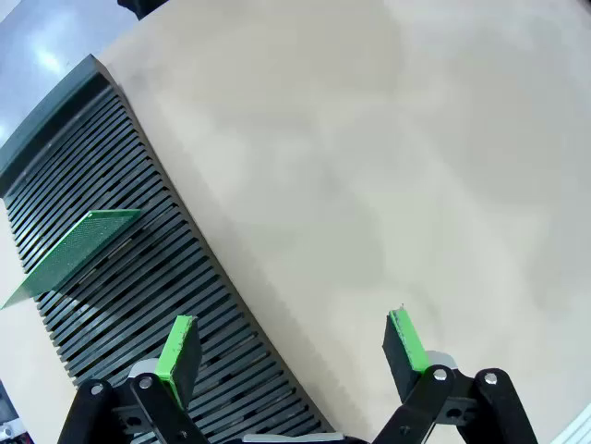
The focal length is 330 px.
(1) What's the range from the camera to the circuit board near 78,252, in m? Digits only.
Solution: 0.218
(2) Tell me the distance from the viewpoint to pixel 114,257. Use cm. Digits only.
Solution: 23.9
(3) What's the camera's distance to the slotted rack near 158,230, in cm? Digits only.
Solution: 23.9
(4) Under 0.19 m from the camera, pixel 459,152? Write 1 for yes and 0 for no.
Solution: 0
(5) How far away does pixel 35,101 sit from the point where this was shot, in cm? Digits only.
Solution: 137.7
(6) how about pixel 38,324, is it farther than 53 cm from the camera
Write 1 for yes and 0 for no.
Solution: 0
